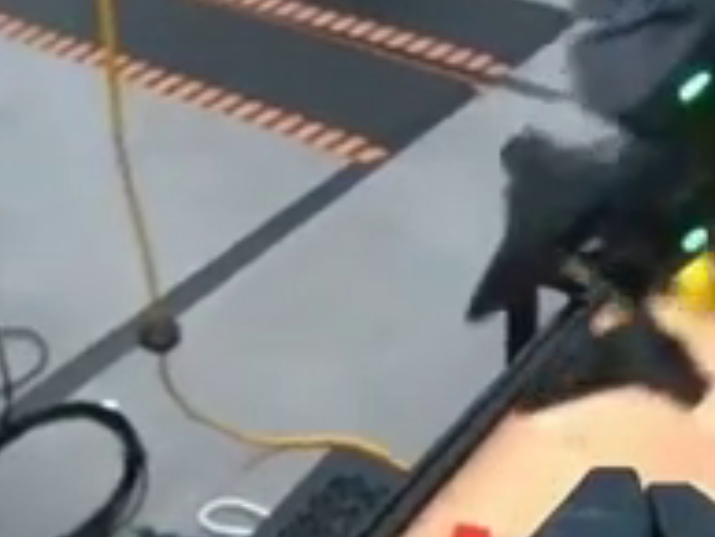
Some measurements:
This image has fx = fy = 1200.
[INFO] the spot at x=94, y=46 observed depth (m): 3.58
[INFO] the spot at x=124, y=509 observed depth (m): 1.97
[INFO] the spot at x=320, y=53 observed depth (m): 3.53
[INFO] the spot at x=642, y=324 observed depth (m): 0.58
